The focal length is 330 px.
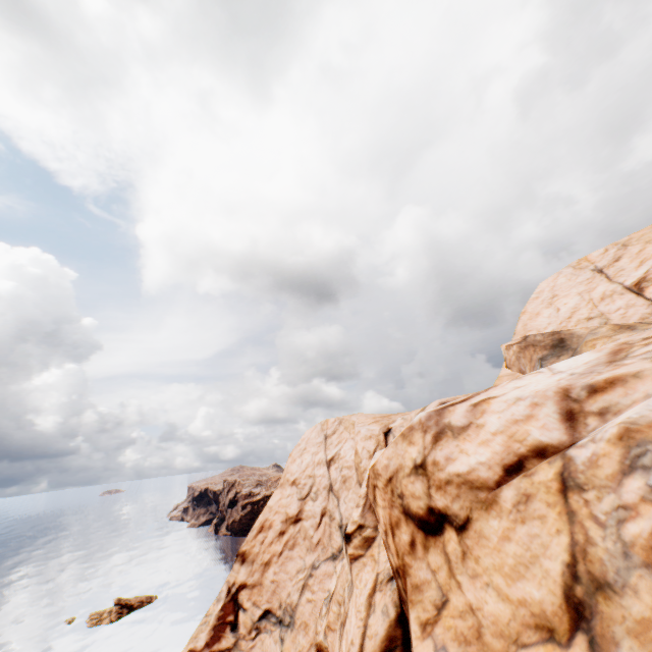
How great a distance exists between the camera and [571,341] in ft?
89.1

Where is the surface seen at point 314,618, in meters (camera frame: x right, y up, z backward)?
(-1.20, -30.04, -33.44)

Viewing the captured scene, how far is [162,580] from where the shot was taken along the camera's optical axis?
68.8 meters

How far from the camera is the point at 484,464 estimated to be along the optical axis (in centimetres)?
1117

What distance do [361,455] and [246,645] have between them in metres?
25.7

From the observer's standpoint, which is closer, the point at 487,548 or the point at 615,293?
the point at 487,548

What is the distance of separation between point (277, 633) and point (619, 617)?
43.5 m

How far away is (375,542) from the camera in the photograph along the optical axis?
1900cm

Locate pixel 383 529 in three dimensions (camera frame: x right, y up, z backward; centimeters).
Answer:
(263, -928, -1489)

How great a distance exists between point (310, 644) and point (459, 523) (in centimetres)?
3278

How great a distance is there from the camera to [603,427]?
8.99 m

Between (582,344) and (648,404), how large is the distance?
19.3m

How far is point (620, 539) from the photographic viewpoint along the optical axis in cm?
730

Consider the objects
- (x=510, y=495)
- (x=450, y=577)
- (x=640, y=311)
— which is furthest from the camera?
(x=640, y=311)

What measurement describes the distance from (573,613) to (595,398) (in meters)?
5.60

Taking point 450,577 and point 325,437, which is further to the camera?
point 325,437

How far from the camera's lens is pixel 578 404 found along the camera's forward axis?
10.1 m

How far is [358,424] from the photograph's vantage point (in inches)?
1631

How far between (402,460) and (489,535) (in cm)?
413

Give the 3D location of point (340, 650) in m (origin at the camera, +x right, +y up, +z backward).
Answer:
(0.81, -17.81, -17.89)

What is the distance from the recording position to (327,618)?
2108 centimetres

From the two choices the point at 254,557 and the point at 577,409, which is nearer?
the point at 577,409

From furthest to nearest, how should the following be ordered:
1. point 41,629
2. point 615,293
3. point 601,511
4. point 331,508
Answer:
point 41,629
point 331,508
point 615,293
point 601,511
